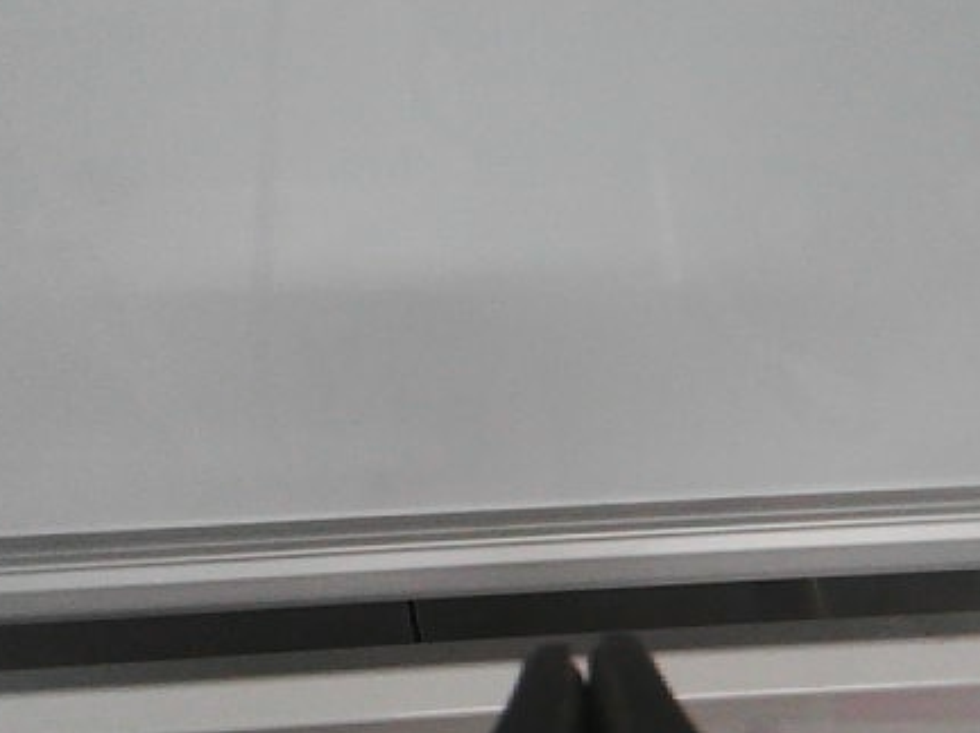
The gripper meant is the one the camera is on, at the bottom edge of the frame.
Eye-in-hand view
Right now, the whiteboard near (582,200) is 6 in from the gripper tips.
